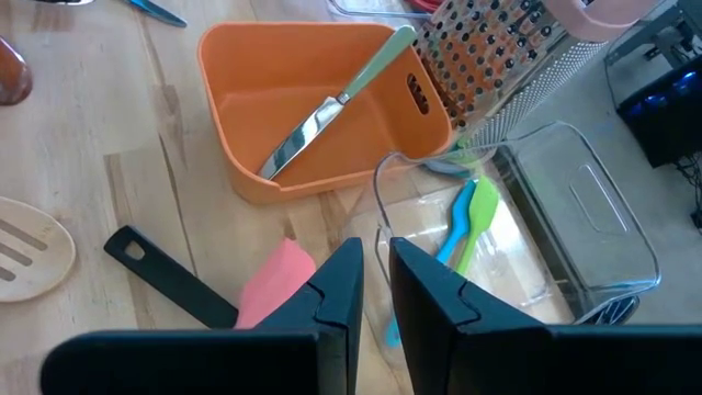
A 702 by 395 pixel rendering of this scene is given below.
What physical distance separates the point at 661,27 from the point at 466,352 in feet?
11.02

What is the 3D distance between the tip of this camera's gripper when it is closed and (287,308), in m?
0.05

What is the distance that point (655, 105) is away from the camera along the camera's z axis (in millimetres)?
2175

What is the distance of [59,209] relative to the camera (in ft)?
0.85

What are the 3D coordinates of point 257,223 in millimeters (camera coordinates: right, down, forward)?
(-80, 23, 309)

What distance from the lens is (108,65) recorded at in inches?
12.44

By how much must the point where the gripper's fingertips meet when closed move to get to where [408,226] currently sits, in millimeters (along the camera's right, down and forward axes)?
(49, 12, 255)

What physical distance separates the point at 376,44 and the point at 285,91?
0.10 metres

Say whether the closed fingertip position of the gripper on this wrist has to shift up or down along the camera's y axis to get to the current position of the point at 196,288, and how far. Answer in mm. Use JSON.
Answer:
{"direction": "down", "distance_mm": 49}

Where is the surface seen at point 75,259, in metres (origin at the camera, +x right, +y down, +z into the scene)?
(-0.195, 0.045, 0.251)

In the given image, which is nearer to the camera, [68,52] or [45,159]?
[45,159]

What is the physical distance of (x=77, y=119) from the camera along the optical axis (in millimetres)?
288

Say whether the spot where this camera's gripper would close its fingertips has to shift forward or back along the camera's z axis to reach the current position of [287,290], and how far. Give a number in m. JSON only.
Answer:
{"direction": "forward", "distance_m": 0.152}

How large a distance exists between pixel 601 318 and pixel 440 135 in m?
0.27

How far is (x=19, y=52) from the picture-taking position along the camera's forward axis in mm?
293

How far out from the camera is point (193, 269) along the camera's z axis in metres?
0.28

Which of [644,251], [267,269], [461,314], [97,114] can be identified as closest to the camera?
[461,314]

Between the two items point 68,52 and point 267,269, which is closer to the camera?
point 267,269

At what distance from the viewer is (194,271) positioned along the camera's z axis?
0.28 meters

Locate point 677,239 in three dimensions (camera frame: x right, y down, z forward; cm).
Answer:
(184.9, 24.3, 199.6)

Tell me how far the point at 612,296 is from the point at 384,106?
30.0 cm

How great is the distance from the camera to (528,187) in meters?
0.42

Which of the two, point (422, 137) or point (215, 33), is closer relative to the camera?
point (215, 33)

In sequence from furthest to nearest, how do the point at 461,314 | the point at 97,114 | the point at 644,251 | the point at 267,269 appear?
the point at 644,251 → the point at 97,114 → the point at 267,269 → the point at 461,314

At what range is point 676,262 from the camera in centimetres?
191.0

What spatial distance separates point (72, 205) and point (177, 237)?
76 mm

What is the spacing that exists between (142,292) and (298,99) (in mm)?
229
